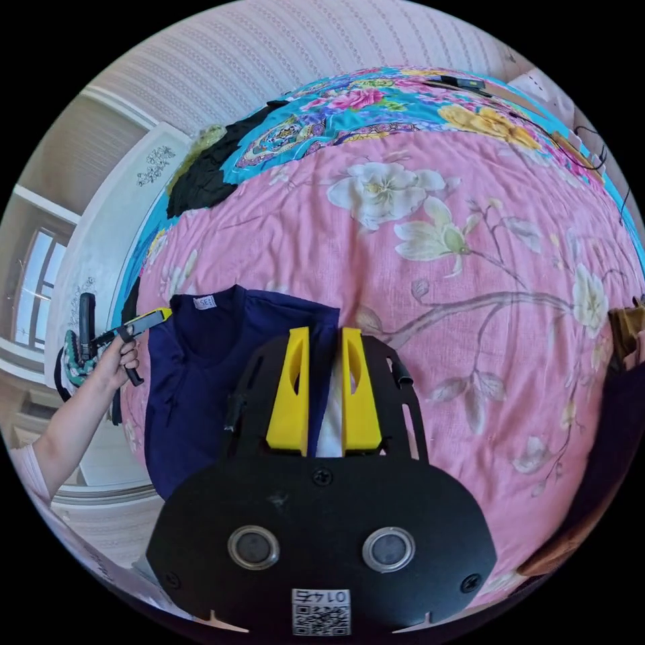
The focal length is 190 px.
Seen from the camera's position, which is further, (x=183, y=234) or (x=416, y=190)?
(x=183, y=234)

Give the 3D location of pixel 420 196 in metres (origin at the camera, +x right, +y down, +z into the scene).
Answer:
(0.100, -0.135, 0.149)

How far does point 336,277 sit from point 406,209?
0.101 meters

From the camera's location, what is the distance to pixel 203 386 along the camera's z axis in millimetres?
241

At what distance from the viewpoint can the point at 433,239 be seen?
0.460ft

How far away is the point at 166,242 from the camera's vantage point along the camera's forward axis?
1.479 ft

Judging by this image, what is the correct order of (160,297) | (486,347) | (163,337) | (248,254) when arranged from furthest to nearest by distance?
(160,297) > (163,337) > (248,254) > (486,347)

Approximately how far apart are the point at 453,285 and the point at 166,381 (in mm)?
447

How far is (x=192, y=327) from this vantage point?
0.872ft

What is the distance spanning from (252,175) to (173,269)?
284 millimetres

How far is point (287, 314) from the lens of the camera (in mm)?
191

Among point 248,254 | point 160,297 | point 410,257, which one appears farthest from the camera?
point 160,297

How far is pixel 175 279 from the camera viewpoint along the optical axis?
333mm

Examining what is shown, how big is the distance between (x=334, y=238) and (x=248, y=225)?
157mm

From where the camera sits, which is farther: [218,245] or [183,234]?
[183,234]

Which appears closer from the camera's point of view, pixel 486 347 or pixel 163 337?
pixel 486 347

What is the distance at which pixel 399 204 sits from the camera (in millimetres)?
159

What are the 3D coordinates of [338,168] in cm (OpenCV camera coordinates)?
(2.1, -21.1, 19.6)

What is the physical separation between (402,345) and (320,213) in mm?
172

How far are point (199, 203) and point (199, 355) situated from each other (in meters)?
0.477

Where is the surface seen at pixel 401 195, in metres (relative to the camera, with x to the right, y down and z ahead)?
(0.083, -0.140, 0.159)

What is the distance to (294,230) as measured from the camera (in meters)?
0.211

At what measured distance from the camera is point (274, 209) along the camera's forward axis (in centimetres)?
23.5
